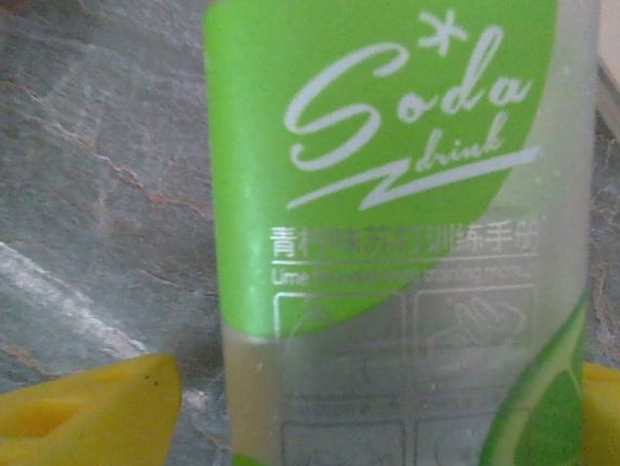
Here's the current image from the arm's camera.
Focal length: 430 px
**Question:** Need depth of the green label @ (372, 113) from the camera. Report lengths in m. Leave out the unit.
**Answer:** 0.059

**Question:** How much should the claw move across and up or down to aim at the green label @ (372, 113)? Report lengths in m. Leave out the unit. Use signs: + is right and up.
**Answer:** (0.003, 0.059)

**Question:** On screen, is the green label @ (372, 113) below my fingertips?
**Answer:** no

